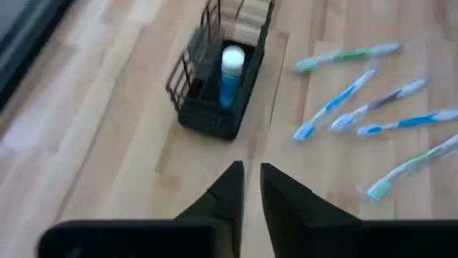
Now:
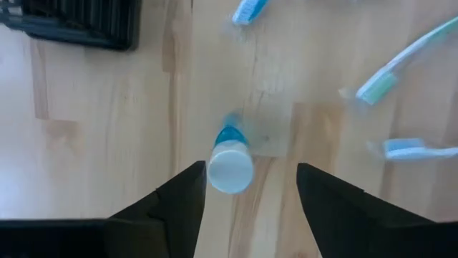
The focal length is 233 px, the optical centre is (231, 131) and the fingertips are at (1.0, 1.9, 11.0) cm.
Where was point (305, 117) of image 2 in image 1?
[334, 201]
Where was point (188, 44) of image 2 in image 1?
[264, 145]
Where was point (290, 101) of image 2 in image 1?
[324, 190]
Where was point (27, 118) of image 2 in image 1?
[149, 171]
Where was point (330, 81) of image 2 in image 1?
[349, 181]
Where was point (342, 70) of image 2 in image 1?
[357, 174]
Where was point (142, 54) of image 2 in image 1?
[236, 145]
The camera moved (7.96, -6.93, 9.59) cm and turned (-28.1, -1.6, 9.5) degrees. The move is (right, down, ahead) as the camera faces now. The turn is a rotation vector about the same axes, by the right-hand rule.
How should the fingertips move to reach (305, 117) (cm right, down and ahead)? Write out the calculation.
Same point in image 1: (334, 201)
Lens distortion: small
Corrected for the turn = (334, 201) rotated by (28.1, 1.6, -9.5) degrees = (342, 66)
Parallax in y = 66 - 117 = -51 px
Pixels from centre = 66 - 131 = -65 px
Depth = (focal length · move down - pixels from centre · move ahead) / parallax = (233 · (-6.93) - (-65) · 9.59) / (-51) = (-1614.69 - (-623.35)) / (-51) = -991.34 / (-51) = 19.4 cm
Right of the camera = (x - centre x) · depth / focal length = (305 - 231) · 19.4 / 233 = 6.2 cm
Down from the camera = (y - centre y) · depth / focal length = (117 - 131) · 19.4 / 233 = -1.2 cm
Offset = (right, down, depth) - fingertips = (6.2, -1.2, 19.4) - (1.0, 1.9, 11.0) = (5.2, -3.1, 8.4) cm
Between the fingers? no
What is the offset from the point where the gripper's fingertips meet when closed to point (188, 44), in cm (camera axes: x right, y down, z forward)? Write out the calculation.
Same point in image 1: (264, 145)
Lens distortion: small
Corrected for the turn = (264, 145) rotated by (28.1, 1.6, -9.5) degrees = (266, 17)
Parallax in x = 266 - 188 = 78 px
Pixels from centre = 266 - 231 = 35 px
Depth = (focal length · move right - pixels from centre · move ahead) / parallax = (233 · 7.96 - 35 · 9.59) / 78 = (1854.68 - 335.65) / 78 = 1519.03 / 78 = 19.5 cm
Right of the camera = (x - centre x) · depth / focal length = (188 - 231) · 19.5 / 233 = -3.6 cm
Down from the camera = (y - centre y) · depth / focal length = (44 - 131) · 19.5 / 233 = -7.3 cm
Offset = (right, down, depth) - fingertips = (-3.6, -7.3, 19.5) - (1.0, 1.9, 11.0) = (-4.6, -9.2, 8.5) cm
Between the fingers? no
